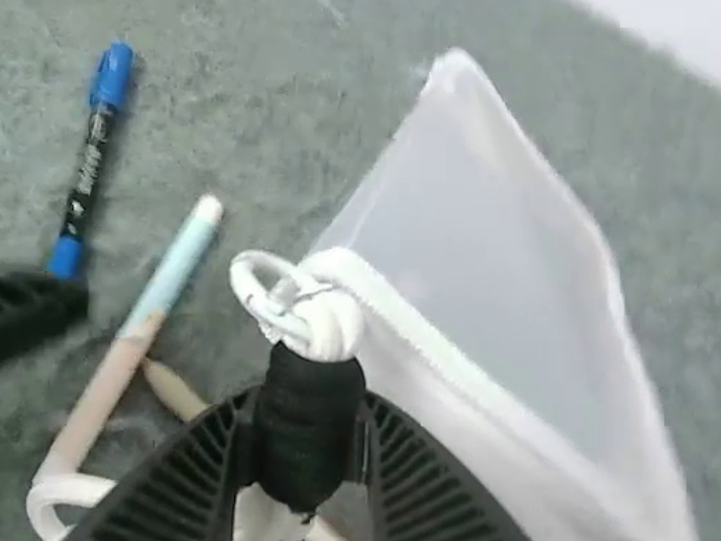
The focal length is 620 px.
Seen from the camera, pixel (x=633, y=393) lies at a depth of 0.298 m.
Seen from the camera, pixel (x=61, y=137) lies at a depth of 0.297 m.
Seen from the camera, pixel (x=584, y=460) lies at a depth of 0.276 m.
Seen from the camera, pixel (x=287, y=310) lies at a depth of 0.126 m.
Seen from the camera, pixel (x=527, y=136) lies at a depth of 0.359 m.
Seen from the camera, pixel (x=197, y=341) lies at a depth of 0.264 m.
